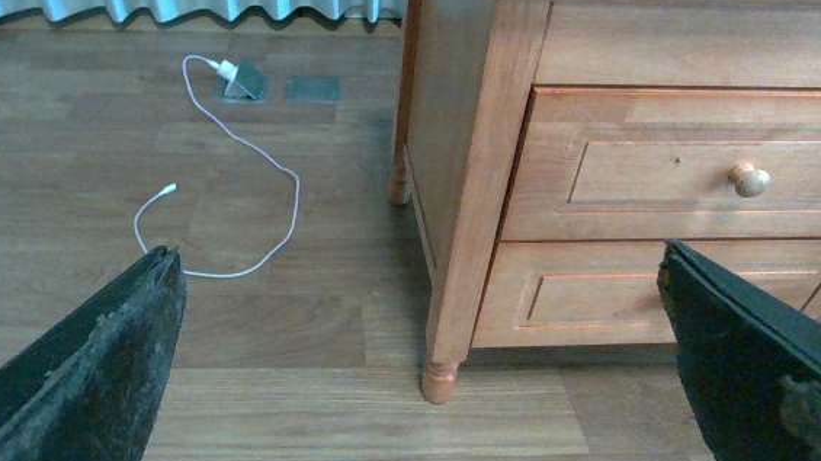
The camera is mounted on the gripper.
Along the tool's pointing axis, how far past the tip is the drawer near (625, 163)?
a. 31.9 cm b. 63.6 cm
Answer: a
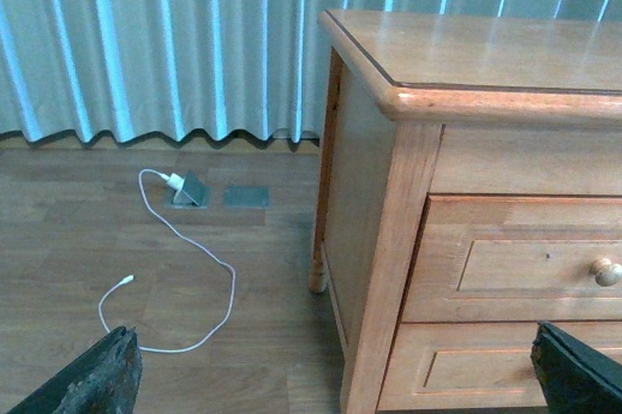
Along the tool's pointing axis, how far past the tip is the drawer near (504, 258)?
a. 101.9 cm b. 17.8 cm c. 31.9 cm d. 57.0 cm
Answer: c
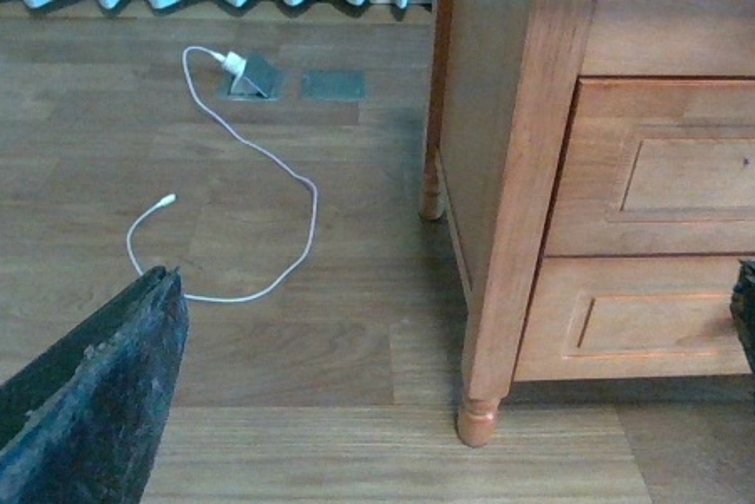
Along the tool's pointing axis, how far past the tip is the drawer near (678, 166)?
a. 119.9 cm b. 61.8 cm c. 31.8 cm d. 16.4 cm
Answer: c
